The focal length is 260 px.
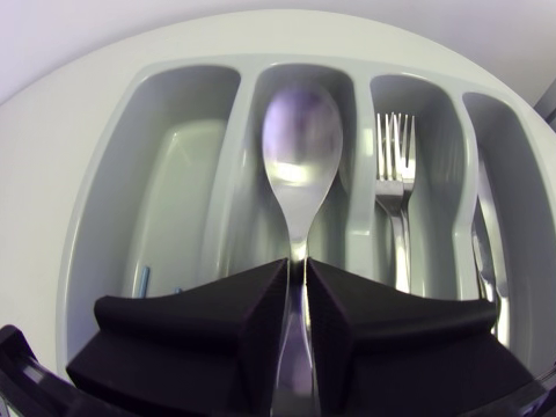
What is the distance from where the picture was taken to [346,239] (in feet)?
0.429

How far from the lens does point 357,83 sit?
13.1 centimetres

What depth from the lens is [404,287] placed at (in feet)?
0.438

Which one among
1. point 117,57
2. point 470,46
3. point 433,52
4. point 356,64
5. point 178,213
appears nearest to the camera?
point 356,64

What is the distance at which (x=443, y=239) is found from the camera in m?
0.134

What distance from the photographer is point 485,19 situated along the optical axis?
10.25 inches

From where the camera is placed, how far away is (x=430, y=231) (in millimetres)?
145

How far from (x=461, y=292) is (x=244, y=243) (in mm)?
121

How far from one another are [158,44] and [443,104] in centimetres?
32.7

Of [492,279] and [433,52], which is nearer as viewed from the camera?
[492,279]

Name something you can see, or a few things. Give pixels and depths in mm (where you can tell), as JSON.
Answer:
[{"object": "fork", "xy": [394, 151], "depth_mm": 162}, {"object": "spoon", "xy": [302, 146]}]

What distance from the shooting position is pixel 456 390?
0.028m

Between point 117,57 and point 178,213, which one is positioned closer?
point 178,213

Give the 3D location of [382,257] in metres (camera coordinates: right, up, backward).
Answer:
(0.062, -0.030, -0.146)

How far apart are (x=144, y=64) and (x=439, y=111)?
1.006ft

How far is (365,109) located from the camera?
0.412ft

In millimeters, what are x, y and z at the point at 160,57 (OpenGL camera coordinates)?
(-143, 175, -251)

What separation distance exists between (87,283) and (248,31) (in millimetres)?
294
